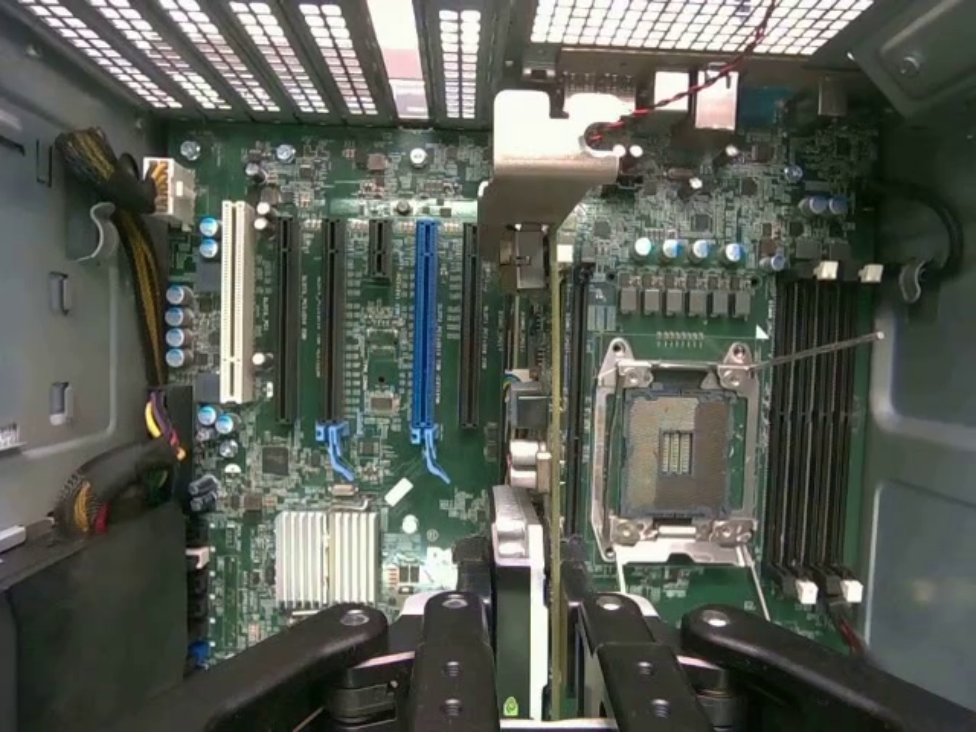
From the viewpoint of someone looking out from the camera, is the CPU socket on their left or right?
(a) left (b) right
b
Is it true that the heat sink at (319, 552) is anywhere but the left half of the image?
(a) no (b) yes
a
